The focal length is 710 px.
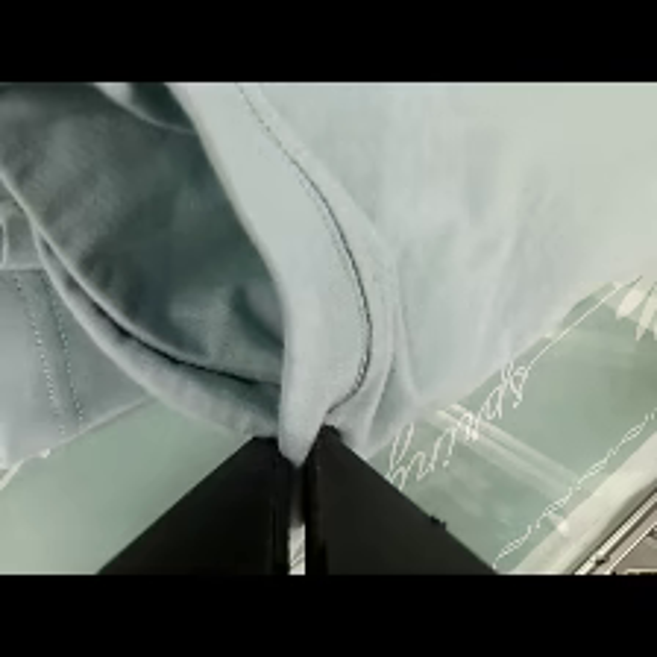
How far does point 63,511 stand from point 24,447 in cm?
2.9

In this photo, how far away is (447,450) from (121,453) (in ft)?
0.519

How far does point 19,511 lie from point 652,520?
41.7 cm

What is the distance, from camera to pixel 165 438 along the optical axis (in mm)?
228

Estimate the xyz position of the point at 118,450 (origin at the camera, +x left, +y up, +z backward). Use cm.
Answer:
(5.8, -3.4, -22.0)

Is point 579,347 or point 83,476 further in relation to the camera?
point 579,347

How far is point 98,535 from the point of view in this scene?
0.227m

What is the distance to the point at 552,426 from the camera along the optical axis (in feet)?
1.200

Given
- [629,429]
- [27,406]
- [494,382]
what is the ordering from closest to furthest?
[27,406], [494,382], [629,429]

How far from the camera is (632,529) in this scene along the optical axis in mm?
462

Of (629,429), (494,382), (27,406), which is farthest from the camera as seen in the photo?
(629,429)

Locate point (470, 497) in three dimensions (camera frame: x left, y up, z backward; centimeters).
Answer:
(-8.1, -7.7, -34.5)

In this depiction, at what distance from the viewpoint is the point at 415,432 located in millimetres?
302

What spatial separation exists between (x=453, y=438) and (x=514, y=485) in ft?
0.225

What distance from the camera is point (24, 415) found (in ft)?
0.638

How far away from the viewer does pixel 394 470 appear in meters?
0.303

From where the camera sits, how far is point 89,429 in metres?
0.210

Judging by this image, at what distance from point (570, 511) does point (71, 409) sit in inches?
12.46

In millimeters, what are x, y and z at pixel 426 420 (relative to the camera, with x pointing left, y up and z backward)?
(-52, -35, -304)

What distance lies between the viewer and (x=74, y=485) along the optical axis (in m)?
0.215

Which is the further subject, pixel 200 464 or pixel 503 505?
pixel 503 505

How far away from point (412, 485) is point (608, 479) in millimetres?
177
